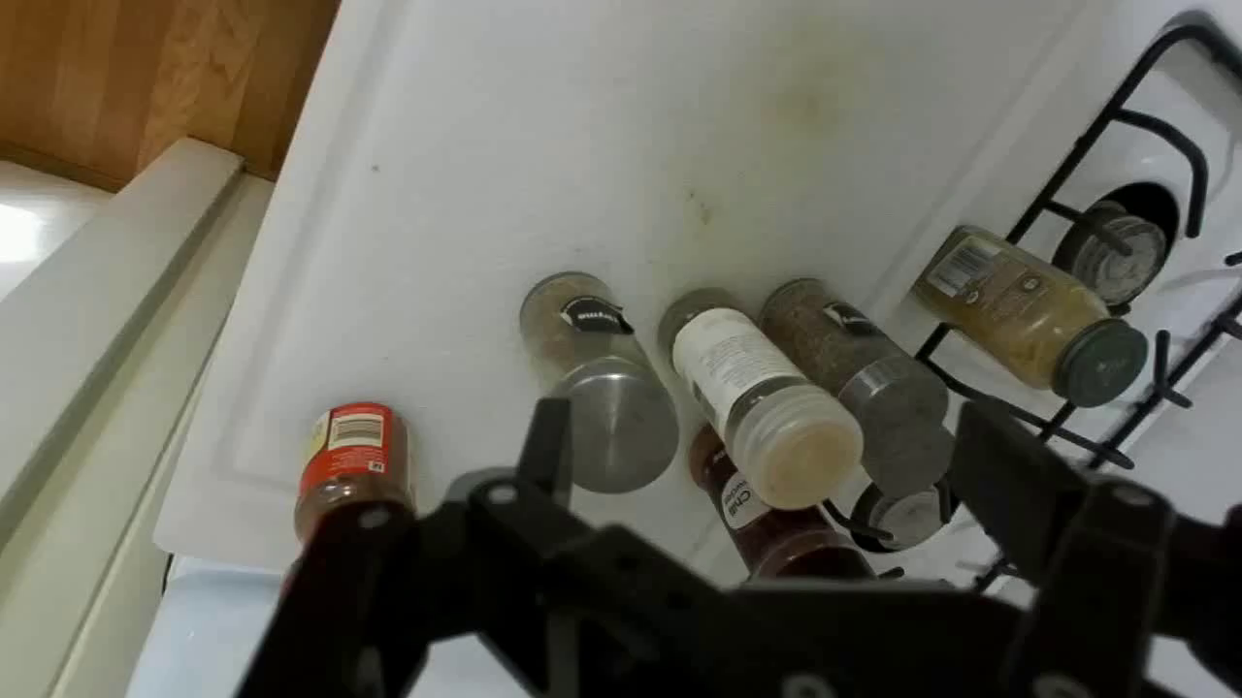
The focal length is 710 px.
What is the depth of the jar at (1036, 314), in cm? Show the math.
Physical size ≈ 5.1 cm
Opposite edges: (1000, 361), (1068, 274)
Size in the image = √((1068 − 1000)² + (361 − 274)²) = 110 px
Distance from the camera = focal length × physical size / size in the image = 710 × 5.1 / 110 = 32.9 cm
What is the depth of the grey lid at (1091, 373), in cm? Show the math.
Physical size ≈ 4.1 cm
Opposite edges: (1070, 401), (1129, 325)
Size in the image = √((1129 − 1070)² + (401 − 325)²) = 96 px
Distance from the camera = focal length × physical size / size in the image = 710 × 4.1 / 96 = 30.3 cm
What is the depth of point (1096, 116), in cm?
39.1
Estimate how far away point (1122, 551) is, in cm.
9.4
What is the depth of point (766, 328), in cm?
33.4
